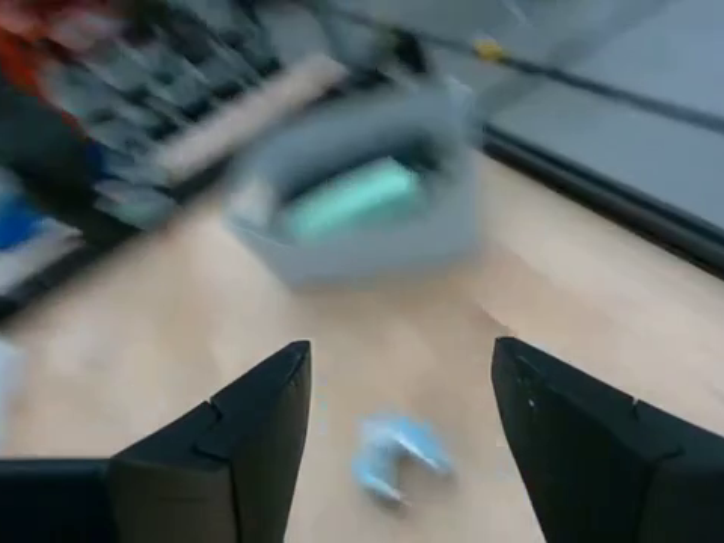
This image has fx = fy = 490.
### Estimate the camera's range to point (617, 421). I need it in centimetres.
6.7 centimetres

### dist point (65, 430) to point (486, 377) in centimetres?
34.9 centimetres

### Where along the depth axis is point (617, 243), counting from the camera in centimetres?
33.7 centimetres

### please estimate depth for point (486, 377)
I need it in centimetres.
30.4 centimetres

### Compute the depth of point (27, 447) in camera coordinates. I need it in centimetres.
40.5 centimetres

